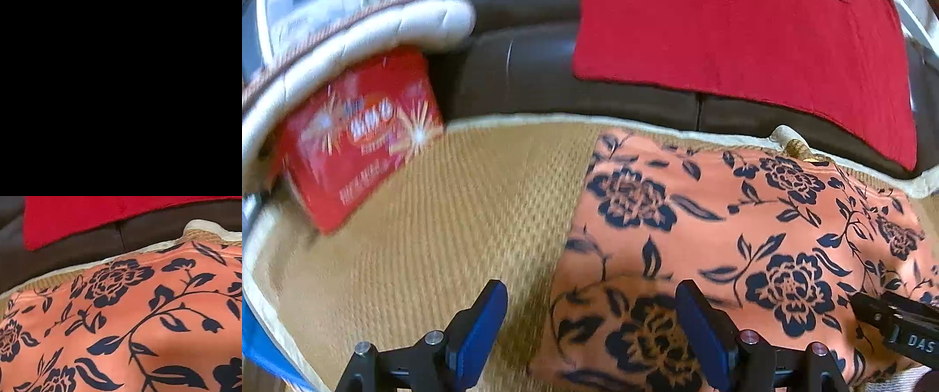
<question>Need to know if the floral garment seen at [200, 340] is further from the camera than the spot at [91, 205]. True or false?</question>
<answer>false</answer>
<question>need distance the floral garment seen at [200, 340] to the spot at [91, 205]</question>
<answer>30.6 cm</answer>
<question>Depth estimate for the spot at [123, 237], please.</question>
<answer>35.2 cm</answer>
